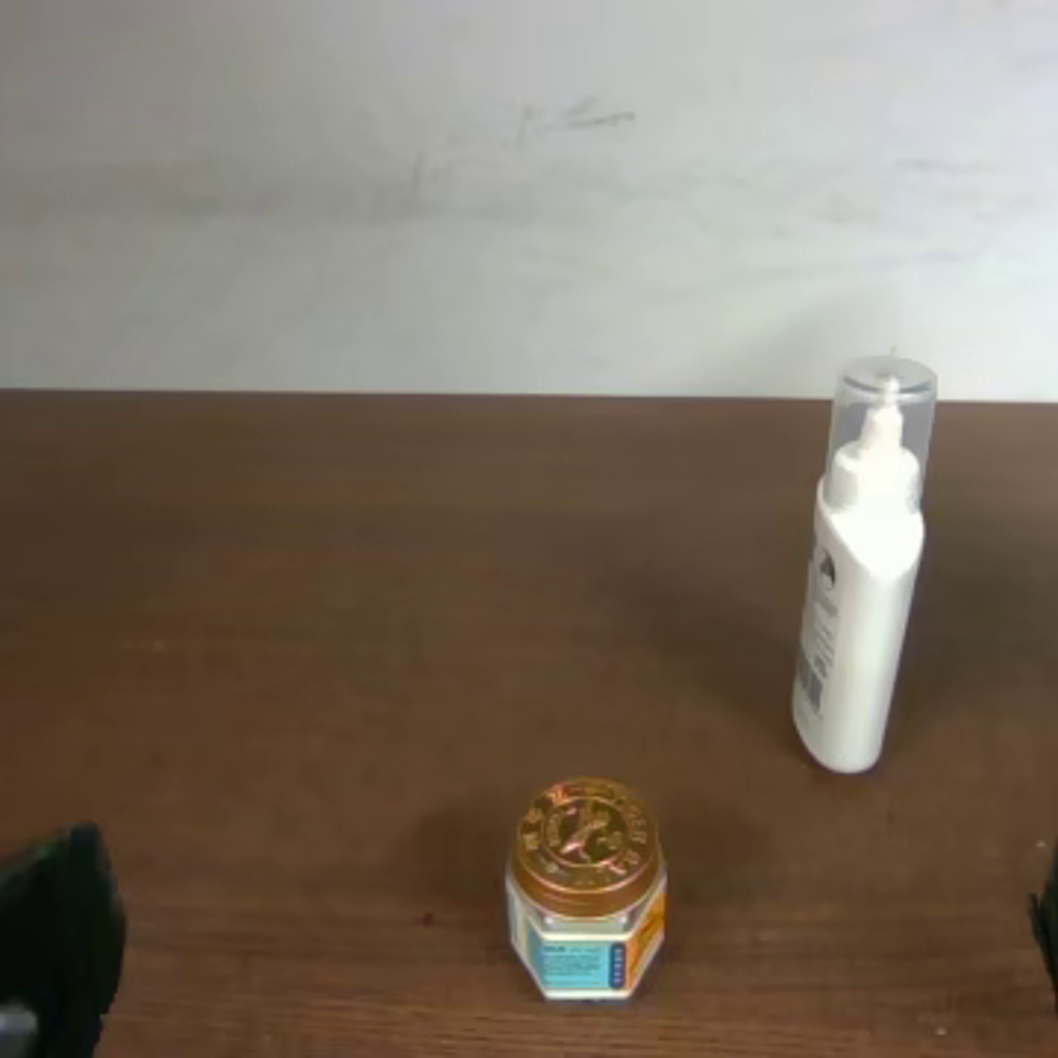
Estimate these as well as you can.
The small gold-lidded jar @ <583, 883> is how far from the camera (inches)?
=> approx. 9.7 inches
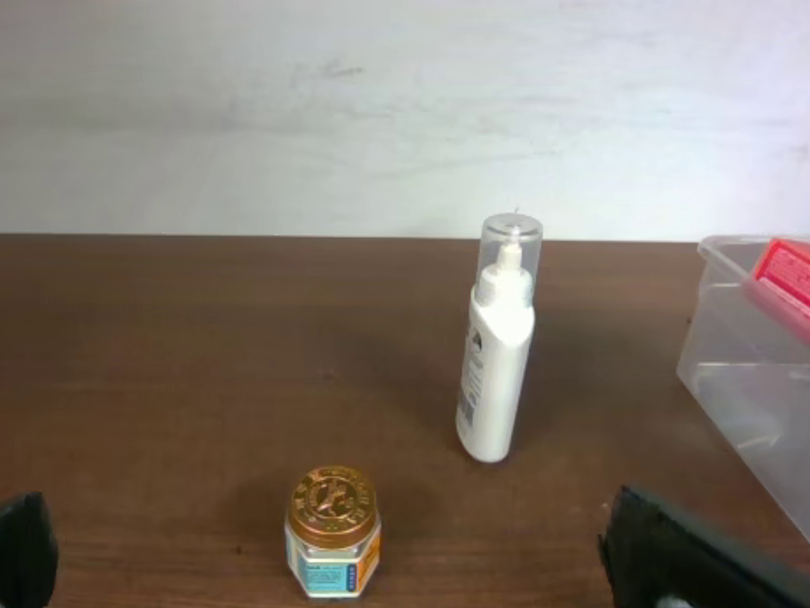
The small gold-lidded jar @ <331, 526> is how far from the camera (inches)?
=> approx. 9.8 inches
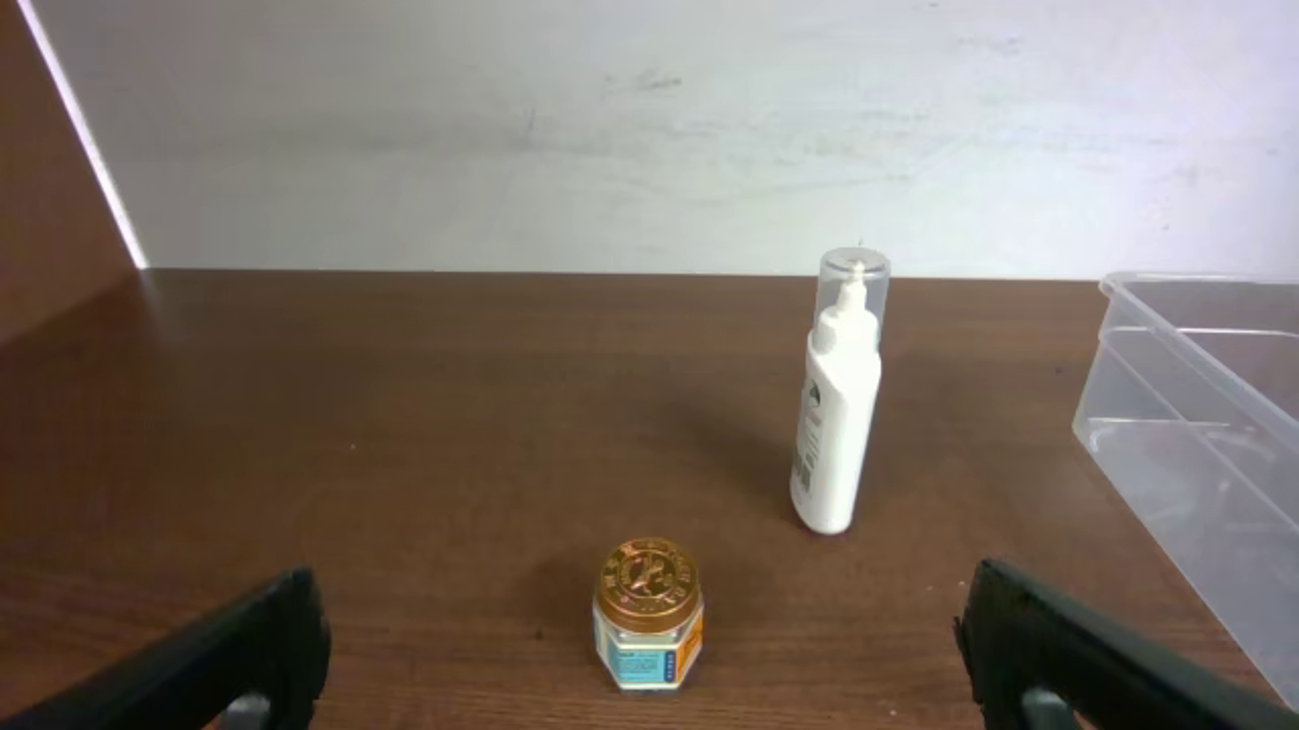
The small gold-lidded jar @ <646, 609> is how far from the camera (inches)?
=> approx. 9.8 inches
